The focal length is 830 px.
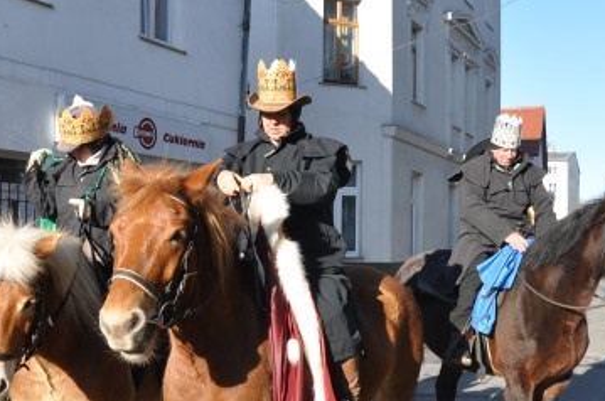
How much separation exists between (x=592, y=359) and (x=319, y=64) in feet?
32.9

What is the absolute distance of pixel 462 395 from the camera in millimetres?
10185

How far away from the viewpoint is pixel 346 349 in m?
3.92

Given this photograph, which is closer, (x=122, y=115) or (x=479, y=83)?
(x=122, y=115)

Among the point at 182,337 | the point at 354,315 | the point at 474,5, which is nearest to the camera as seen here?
the point at 182,337

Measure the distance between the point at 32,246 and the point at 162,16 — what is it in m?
10.3

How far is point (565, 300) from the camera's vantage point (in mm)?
5663

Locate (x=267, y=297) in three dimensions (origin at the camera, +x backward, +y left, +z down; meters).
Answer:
(-3.68, 0.16, 0.43)

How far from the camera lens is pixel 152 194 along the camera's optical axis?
10.5ft

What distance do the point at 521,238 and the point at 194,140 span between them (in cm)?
881

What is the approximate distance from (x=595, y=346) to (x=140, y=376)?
12934 mm

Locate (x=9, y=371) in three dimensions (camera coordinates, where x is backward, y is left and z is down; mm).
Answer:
(-3858, 1355, 793)

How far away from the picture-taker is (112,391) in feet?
14.7

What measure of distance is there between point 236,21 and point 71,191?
1074 centimetres

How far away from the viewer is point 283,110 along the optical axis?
164 inches

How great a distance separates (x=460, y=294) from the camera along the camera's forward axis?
6.28 meters

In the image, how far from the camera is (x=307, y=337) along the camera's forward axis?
368 cm

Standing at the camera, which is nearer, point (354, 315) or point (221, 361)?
point (221, 361)

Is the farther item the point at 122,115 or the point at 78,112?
the point at 122,115

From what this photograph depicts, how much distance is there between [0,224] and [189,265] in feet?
5.43

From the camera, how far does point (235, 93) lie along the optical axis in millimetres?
15371

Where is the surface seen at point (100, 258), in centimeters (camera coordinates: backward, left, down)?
(-480, 116, 34)

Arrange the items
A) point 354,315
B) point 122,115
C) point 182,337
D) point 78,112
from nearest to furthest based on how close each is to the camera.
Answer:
1. point 182,337
2. point 354,315
3. point 78,112
4. point 122,115
